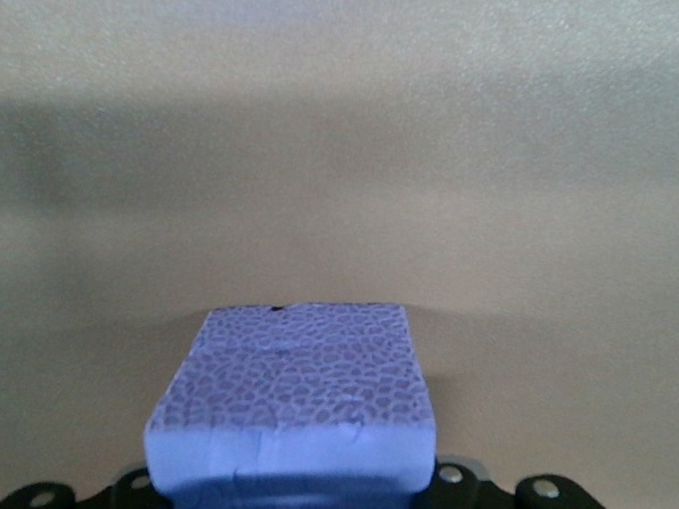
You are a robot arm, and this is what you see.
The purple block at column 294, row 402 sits 4.3 inches from the camera.
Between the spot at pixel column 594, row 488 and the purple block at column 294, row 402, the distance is 5.1 inches.
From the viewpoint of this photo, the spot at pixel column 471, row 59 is 5.3 inches away.
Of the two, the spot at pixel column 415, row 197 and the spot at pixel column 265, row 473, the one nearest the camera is the spot at pixel column 265, row 473.
